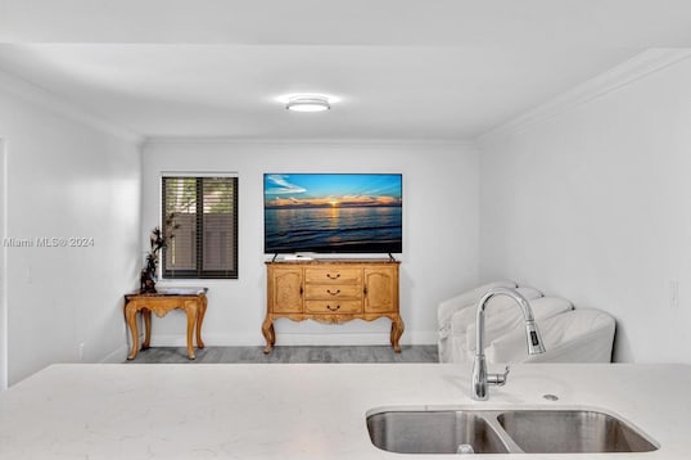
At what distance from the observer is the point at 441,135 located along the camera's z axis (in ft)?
19.3

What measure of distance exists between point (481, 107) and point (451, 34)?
279 centimetres

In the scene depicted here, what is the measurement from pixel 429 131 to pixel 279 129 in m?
1.54

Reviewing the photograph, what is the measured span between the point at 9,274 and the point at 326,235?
338 cm

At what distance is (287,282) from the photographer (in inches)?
230

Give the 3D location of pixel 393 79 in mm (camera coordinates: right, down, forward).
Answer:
(316, -993, 3606)

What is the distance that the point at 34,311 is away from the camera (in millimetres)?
3804

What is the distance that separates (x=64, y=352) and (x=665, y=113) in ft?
14.6

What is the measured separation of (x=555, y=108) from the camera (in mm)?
4219

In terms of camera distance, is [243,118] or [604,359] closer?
[604,359]

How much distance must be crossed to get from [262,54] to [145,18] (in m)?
1.44

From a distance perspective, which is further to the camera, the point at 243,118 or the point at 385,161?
the point at 385,161

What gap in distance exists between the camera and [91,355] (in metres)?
4.77

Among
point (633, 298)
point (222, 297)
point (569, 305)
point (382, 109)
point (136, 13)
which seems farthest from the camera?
point (222, 297)

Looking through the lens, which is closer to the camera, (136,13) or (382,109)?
(136,13)

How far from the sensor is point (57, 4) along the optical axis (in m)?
1.57

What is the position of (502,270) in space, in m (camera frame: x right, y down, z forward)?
(1.58, 0.41, 5.47)

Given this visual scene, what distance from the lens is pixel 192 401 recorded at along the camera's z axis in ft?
5.37

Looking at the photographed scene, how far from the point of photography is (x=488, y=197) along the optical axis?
596 cm

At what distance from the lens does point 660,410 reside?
160cm

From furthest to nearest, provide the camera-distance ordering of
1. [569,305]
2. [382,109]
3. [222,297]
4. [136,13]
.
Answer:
[222,297]
[382,109]
[569,305]
[136,13]

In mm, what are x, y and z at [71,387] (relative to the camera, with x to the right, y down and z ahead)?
(-907, 520, 1776)

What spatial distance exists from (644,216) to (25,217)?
12.9 ft
